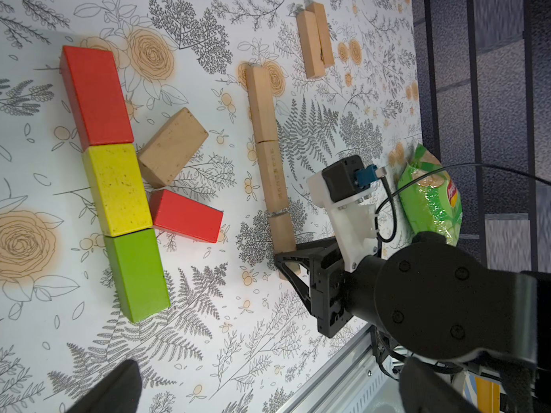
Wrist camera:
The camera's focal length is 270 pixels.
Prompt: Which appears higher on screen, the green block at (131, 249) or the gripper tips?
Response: the green block at (131, 249)

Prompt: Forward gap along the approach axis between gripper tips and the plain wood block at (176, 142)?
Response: 15.8 cm

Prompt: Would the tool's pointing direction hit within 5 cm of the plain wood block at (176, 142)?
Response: nope

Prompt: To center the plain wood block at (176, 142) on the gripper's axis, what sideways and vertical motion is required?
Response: left by 7.3 cm, then up by 4.2 cm

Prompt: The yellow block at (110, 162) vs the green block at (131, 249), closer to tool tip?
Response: the green block

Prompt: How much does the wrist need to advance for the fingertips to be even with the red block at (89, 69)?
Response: 13.9 cm

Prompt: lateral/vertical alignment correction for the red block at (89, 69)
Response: left by 11.8 cm, then up by 9.1 cm

